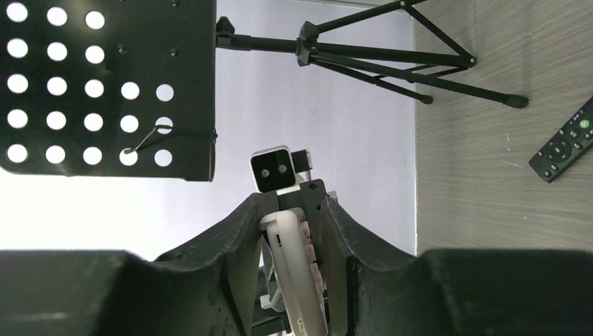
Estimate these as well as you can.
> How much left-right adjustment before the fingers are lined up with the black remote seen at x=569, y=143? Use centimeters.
right 32.1 cm
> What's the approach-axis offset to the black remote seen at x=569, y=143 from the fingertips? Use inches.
6.5 in
